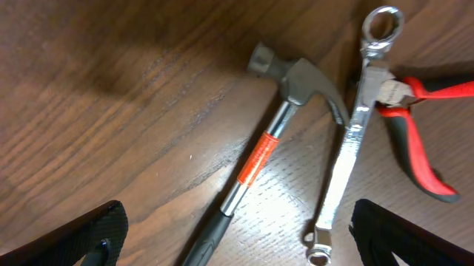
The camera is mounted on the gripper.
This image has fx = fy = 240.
Question: If I tell someone standing where the camera is to look left of the pliers at (402, 93) to find the hammer at (298, 77), is that correct advice? Return JSON.
Answer: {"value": "yes"}

Question: Suppose someone exchanges the positions of the hammer at (298, 77) and the pliers at (402, 93); where would the pliers at (402, 93) sit relative to the hammer at (298, 77) in the photo, right or left? Return JSON.
Answer: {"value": "left"}

